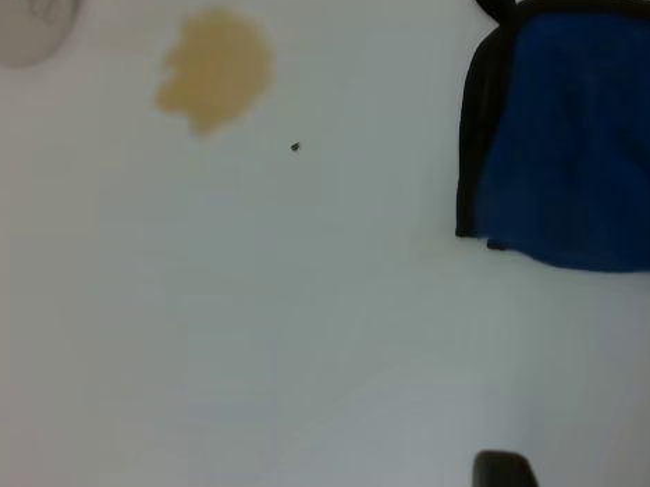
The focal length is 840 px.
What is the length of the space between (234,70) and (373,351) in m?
0.150

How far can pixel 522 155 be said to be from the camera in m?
0.360

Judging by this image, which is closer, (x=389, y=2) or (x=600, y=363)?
(x=600, y=363)

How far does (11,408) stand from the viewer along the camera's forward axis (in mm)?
389

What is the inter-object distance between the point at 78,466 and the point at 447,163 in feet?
0.695

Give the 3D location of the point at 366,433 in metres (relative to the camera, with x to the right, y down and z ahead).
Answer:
(0.018, 0.081, 0.357)

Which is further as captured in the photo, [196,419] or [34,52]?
[34,52]

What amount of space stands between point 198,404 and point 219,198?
0.095 metres

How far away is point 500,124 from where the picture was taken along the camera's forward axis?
366mm

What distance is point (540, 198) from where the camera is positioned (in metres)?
0.355

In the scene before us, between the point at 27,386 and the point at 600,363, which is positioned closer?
the point at 600,363

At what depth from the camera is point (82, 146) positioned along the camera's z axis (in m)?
0.414

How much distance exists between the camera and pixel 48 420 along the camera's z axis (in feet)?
1.263

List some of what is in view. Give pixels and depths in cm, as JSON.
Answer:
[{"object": "stain", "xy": [213, 67], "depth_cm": 41.1}, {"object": "rag", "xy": [611, 132], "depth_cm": 35.6}]

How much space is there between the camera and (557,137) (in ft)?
1.181

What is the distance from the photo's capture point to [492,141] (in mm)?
364

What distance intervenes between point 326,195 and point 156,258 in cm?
8.3

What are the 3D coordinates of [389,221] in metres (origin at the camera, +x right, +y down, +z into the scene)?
(0.029, -0.010, 0.377)
